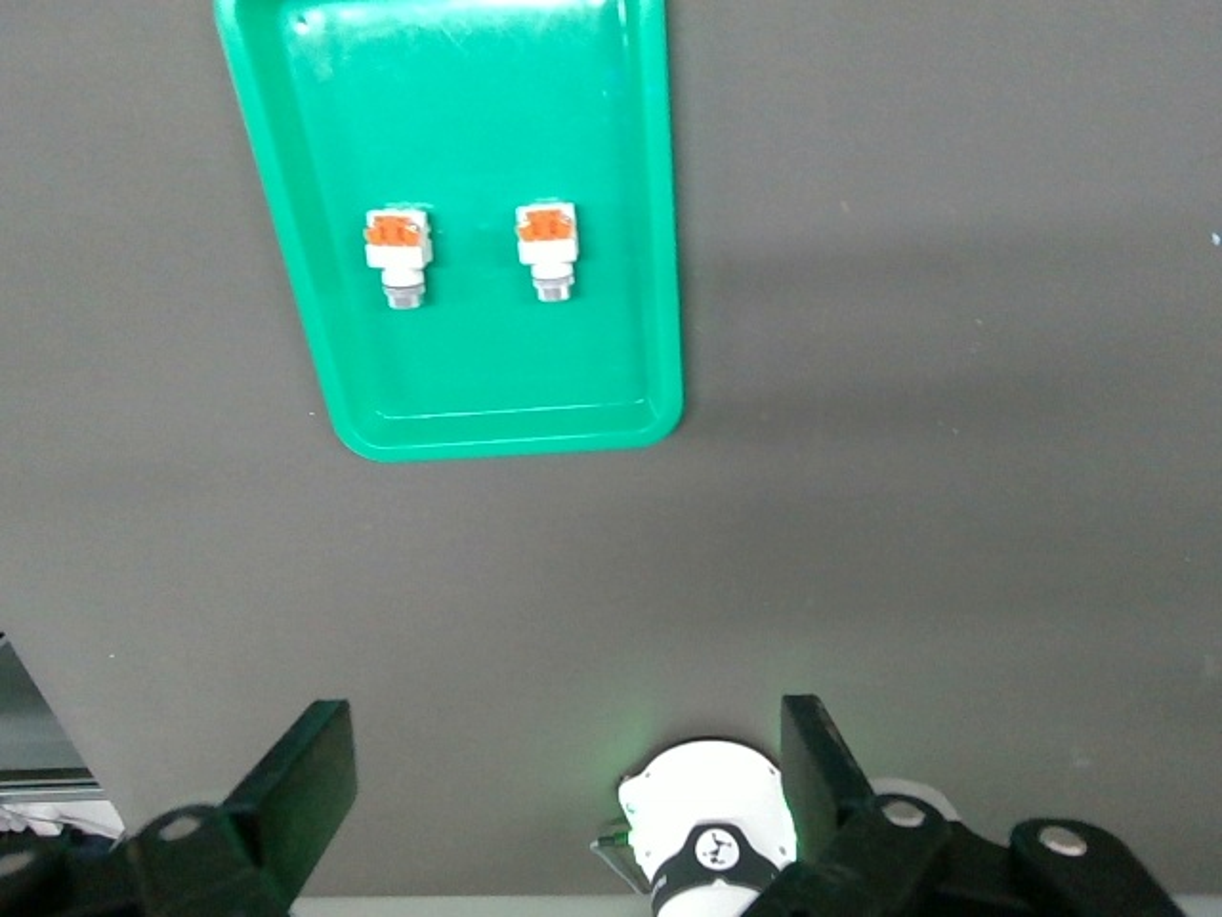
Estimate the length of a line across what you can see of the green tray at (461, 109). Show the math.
Physical size ≈ 26.5 cm
Opposite edges: (277, 232), (673, 212)
Size in the image = sqrt((673 - 277)^2 + (232 - 212)^2) = 397 px
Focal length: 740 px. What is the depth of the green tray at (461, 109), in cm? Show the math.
Distance = focal length * physical size / size in the image = 740 * 26.5 / 397 = 49.4 cm
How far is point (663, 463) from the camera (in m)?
0.595
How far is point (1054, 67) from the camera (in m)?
0.452
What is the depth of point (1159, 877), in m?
0.805
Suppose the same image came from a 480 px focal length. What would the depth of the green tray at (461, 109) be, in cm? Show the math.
Distance = focal length * physical size / size in the image = 480 * 26.5 / 397 = 32.0 cm
